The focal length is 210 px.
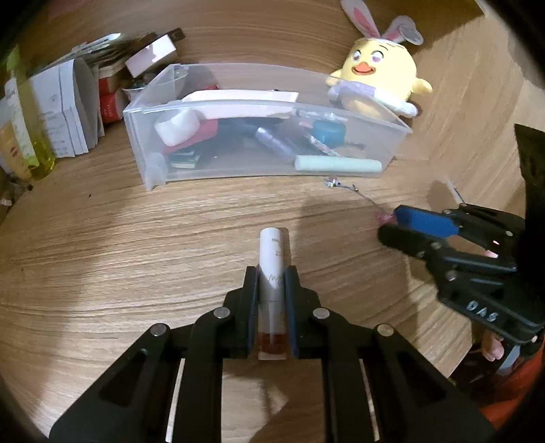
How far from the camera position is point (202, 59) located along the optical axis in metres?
0.271

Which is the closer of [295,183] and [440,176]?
[295,183]

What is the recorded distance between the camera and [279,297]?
0.111 metres

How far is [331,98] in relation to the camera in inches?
11.09

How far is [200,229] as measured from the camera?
14.7cm

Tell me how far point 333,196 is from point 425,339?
15.4cm

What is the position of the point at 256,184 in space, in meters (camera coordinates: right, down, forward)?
(-0.014, -0.032, 0.184)

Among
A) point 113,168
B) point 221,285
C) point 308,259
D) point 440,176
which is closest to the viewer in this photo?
point 221,285

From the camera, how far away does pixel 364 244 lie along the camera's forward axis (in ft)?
0.530

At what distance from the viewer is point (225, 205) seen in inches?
6.47

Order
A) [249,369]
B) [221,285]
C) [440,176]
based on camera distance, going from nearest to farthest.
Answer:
[249,369], [221,285], [440,176]

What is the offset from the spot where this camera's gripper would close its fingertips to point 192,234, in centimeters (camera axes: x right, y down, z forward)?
(-5.7, -2.4, 1.3)

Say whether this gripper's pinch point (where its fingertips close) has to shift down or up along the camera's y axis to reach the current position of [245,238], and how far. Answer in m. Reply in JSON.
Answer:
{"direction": "up", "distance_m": 0.022}

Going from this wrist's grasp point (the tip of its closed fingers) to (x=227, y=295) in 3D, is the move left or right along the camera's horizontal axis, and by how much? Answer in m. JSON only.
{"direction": "left", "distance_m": 0.022}

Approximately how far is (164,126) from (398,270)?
0.698ft

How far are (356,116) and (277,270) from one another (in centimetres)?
13.5

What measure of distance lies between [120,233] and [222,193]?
0.092 m

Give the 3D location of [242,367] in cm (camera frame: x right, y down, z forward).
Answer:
(-1.7, 8.2, 9.5)

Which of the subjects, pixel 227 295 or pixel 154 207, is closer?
pixel 227 295

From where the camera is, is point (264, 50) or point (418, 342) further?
point (264, 50)

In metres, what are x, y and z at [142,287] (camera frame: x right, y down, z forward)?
(-0.084, 0.044, 0.112)

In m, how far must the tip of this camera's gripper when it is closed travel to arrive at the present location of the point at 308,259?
0.031

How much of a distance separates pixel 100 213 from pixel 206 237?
105mm

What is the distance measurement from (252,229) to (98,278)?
12.4cm

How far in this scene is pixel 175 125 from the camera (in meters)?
0.125

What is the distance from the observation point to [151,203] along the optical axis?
0.505 ft

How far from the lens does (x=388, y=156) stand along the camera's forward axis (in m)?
0.198
